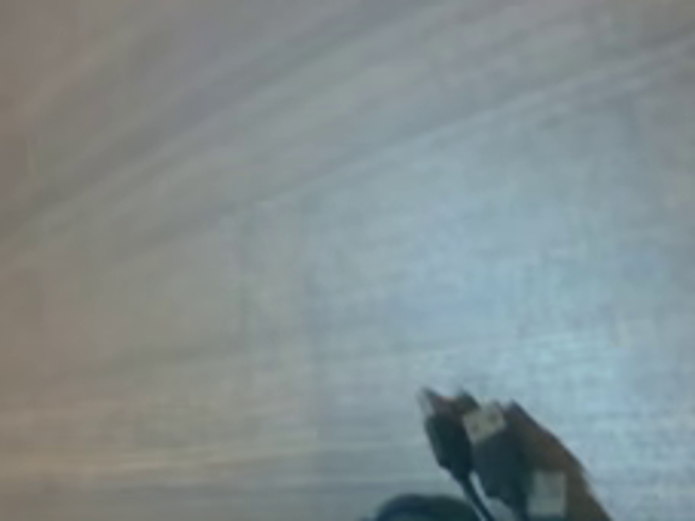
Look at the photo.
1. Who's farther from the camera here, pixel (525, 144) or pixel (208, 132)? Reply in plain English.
Pixel (208, 132) sits farther back.
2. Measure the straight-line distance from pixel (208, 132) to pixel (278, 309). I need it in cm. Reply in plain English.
The distance is about 8.6cm.
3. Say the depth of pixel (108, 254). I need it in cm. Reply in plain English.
Around 45.3cm.
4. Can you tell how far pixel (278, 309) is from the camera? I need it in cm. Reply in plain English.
36.5cm from the camera.
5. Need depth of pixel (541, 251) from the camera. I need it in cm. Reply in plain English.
Maybe 28.4cm.
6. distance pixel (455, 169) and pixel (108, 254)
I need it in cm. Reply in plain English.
Close to 20.2cm.
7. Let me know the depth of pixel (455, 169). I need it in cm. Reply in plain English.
The depth is 31.0cm.
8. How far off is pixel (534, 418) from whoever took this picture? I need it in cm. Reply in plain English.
It's roughly 27.9cm from the lens.
